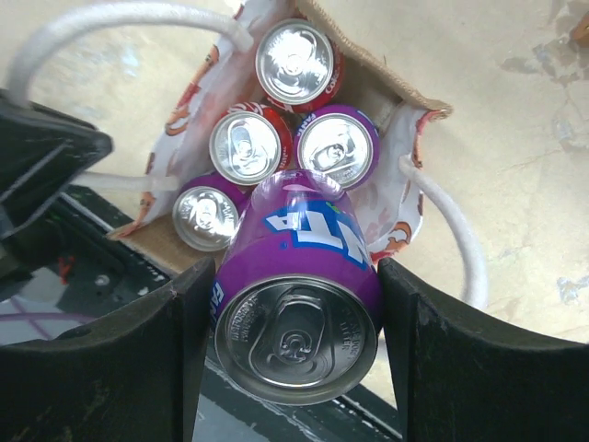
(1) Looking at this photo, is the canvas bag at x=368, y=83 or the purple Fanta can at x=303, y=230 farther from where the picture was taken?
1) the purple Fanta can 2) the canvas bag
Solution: 2) the canvas bag
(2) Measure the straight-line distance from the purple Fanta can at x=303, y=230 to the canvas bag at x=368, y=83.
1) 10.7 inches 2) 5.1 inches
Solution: 1) 10.7 inches
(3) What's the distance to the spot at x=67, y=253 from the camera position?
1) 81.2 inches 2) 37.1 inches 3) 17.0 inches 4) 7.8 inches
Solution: 3) 17.0 inches
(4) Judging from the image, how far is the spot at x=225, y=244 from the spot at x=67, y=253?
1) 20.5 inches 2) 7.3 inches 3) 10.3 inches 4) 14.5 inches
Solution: 3) 10.3 inches
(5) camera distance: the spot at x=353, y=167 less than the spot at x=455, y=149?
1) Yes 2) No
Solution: 1) Yes
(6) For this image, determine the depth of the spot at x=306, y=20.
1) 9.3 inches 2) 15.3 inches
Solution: 1) 9.3 inches
